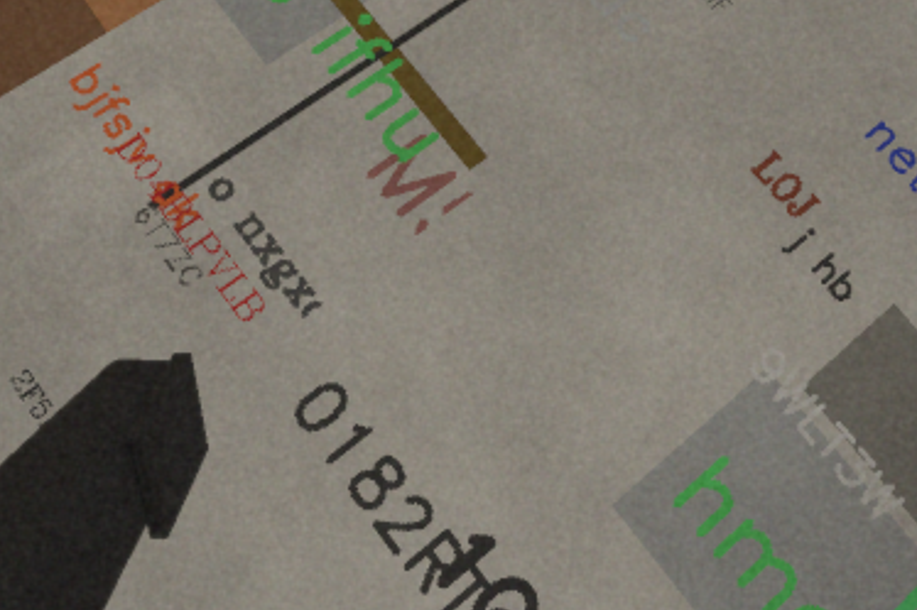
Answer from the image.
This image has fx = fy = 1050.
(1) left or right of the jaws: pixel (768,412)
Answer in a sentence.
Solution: In this image, pixel (768,412) sits on the gripper's right.
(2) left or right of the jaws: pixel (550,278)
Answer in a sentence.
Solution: In this image, pixel (550,278) sits on the gripper's left.
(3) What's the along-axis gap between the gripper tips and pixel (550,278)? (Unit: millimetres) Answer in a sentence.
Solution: The axial distance from the jaws to pixel (550,278) is 77 millimetres.
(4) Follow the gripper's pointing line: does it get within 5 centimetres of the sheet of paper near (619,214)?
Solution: Yes
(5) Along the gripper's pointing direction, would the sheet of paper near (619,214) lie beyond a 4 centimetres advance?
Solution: Yes
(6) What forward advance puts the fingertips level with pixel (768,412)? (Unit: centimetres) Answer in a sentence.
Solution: The approach-axis offset between the TCP and pixel (768,412) is 6.4 centimetres.
